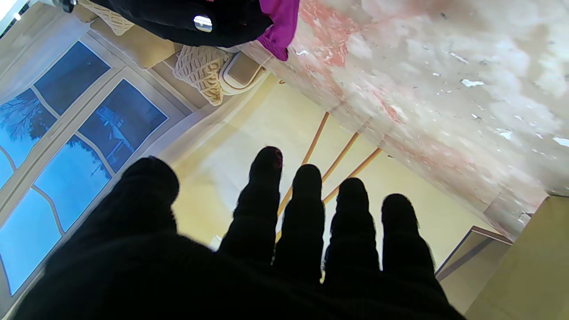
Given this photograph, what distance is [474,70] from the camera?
6.41 inches

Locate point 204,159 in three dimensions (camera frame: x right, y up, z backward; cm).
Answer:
(-23.6, -0.7, -69.5)

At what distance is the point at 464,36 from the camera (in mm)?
147

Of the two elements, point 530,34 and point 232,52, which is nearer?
point 530,34

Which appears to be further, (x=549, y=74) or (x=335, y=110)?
(x=335, y=110)

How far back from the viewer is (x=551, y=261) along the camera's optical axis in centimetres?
17.9

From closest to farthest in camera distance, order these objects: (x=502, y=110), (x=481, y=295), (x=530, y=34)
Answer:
(x=530, y=34)
(x=502, y=110)
(x=481, y=295)

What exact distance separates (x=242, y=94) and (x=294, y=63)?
1.133 ft

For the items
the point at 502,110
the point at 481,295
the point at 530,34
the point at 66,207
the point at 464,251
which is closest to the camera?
the point at 530,34

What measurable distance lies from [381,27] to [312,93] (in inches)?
12.67

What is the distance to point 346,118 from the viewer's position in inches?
19.52

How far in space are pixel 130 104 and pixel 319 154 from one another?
1.911 ft

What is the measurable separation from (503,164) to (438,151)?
0.279ft

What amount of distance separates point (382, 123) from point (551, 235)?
0.222 m

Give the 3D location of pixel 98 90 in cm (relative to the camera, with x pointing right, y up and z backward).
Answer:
(-57.0, 20.2, -72.9)

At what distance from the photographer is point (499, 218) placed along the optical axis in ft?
1.178

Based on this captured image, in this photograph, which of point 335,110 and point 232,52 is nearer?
point 335,110

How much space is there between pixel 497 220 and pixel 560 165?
0.252 m

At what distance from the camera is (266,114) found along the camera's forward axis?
0.708 m

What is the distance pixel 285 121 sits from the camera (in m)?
0.684

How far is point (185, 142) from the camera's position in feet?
2.323

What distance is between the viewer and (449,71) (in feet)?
0.589

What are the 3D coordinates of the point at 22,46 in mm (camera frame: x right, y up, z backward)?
(-777, 323, -693)
